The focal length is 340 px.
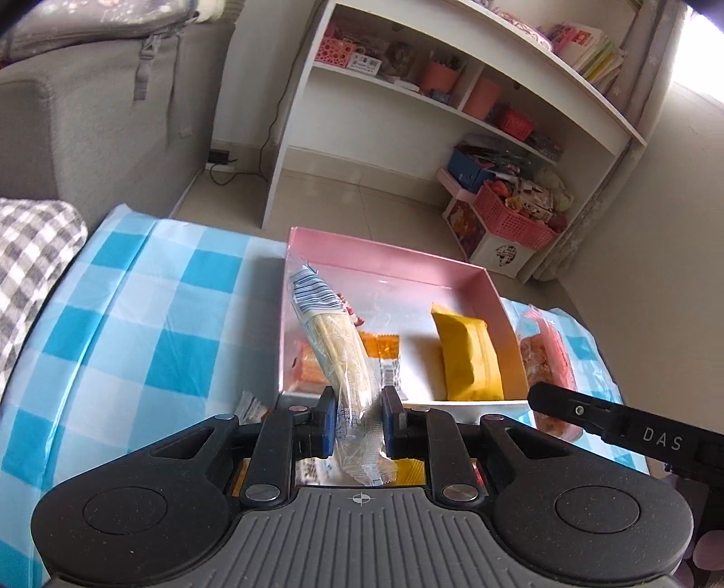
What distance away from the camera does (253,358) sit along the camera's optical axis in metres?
0.277

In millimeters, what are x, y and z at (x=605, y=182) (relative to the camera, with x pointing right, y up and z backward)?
(816, 439, -859)

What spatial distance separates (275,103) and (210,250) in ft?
2.784

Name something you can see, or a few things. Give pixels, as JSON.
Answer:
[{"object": "clear-wrapped pale wafer pack", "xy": [335, 348]}]

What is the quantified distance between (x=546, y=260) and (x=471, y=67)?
737mm

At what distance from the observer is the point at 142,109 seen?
37.0 cm

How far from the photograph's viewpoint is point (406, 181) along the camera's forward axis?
127.4cm

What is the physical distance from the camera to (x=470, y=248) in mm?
1150

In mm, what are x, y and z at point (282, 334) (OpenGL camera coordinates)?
(-61, -16, -254)

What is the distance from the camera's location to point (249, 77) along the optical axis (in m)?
0.828

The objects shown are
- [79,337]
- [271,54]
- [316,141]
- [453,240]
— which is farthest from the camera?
[453,240]

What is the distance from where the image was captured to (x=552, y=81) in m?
0.616

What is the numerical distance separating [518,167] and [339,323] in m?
1.186

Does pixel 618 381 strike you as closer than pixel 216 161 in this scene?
Yes

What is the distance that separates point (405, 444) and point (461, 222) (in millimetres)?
1238

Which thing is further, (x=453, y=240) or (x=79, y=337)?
(x=453, y=240)

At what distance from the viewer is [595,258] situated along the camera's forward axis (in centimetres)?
97.9

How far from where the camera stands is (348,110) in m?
1.023
